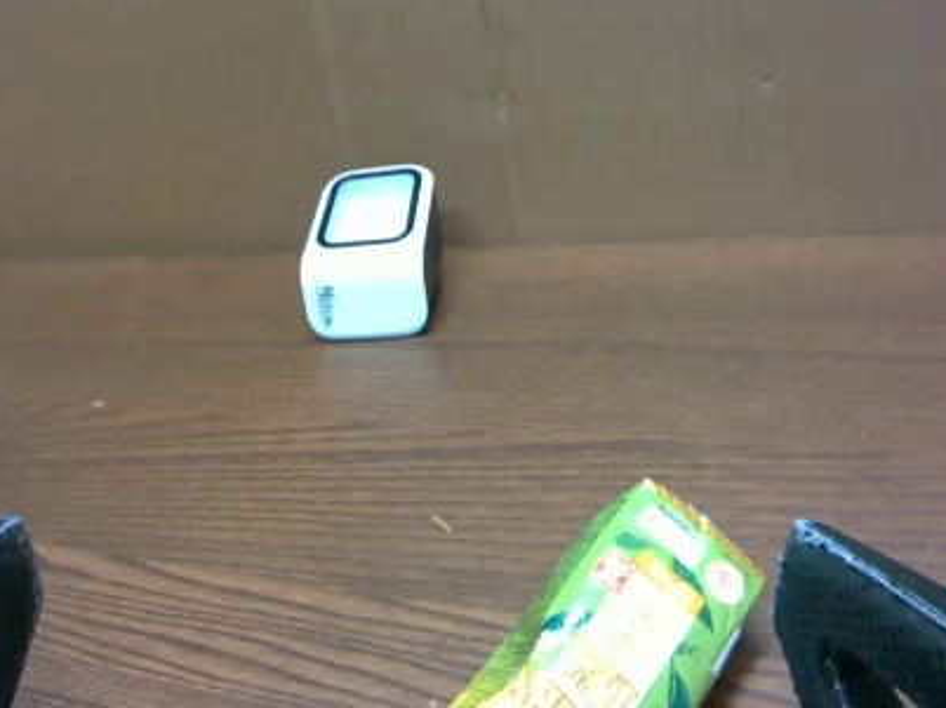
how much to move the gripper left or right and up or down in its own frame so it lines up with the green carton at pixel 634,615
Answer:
right: 7.5 centimeters and down: 13.2 centimeters
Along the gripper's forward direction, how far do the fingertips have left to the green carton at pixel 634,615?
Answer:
11.0 centimeters
